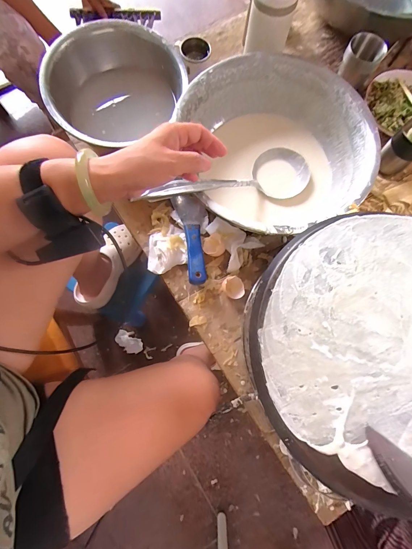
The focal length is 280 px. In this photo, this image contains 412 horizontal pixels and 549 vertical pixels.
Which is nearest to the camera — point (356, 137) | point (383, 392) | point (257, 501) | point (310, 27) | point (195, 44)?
point (383, 392)

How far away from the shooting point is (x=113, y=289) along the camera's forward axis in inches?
30.73

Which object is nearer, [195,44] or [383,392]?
[383,392]

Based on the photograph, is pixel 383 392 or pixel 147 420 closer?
pixel 383 392

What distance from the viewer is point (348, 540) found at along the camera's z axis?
1.728 feet

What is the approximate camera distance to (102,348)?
0.959m

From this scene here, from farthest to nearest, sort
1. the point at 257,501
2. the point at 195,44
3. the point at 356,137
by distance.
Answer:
the point at 257,501 → the point at 195,44 → the point at 356,137

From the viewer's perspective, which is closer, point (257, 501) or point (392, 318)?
point (392, 318)

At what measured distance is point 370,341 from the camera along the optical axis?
14.06 inches

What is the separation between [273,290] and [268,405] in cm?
14.7

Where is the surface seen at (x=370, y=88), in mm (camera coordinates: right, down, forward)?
(366, -413, 627)

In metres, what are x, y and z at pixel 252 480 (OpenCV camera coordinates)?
(0.142, 0.637, 0.871)

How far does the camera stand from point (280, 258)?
1.330 ft

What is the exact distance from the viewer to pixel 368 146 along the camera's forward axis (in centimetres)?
50.1

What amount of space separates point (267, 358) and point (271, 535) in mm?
831

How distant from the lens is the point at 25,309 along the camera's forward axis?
0.405 metres

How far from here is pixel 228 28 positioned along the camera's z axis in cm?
67.9

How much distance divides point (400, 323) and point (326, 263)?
0.118 m

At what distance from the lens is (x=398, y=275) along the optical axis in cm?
38.2

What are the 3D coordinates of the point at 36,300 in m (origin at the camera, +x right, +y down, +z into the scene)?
(-0.242, 0.037, 0.402)

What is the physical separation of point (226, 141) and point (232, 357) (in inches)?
17.84

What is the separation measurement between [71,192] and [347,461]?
43.4 cm

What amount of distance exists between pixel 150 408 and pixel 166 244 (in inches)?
10.97
